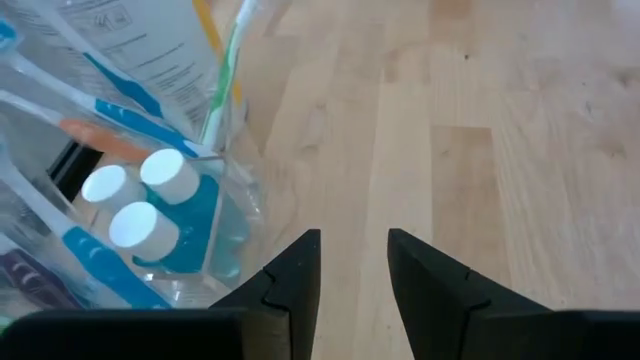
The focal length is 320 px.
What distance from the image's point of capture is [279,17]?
1.294 feet

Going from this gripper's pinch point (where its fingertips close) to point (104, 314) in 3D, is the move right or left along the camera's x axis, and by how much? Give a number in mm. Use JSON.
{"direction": "left", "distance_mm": 35}

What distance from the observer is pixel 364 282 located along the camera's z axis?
0.21 metres

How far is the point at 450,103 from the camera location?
0.936ft

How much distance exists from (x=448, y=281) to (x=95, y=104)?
0.18 metres

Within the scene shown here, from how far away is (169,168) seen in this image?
0.525 ft

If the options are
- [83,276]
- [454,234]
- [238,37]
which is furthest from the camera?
[454,234]

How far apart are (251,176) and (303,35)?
19.4 cm

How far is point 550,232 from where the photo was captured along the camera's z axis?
0.21 metres

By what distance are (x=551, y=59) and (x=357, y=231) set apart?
0.25m

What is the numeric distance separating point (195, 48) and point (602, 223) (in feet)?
0.97

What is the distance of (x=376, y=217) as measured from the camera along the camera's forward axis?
236 millimetres

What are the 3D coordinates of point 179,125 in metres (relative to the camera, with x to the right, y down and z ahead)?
(-0.110, -0.044, 0.248)

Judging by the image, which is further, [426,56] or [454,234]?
[426,56]

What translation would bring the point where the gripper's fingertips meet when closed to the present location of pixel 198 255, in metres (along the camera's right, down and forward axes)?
(-0.074, 0.018, 0.057)

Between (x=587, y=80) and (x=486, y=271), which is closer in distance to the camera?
(x=486, y=271)

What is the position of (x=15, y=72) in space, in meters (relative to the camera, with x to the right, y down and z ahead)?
(-0.134, -0.048, 0.140)

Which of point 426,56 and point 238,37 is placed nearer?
point 238,37

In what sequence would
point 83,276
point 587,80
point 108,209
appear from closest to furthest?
point 83,276
point 108,209
point 587,80

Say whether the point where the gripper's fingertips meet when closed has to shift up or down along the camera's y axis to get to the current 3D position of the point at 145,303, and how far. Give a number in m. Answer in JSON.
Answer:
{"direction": "down", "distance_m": 0.034}

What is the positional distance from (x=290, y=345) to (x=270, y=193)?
20.2 centimetres

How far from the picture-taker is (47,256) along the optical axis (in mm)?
125

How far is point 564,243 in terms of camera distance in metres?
0.21

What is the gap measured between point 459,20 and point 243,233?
31.7 centimetres

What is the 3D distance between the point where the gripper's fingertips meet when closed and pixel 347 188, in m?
0.14

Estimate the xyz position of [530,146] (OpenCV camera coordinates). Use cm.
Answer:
(16.2, -2.9, 25.1)

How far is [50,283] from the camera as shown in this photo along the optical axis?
0.411ft
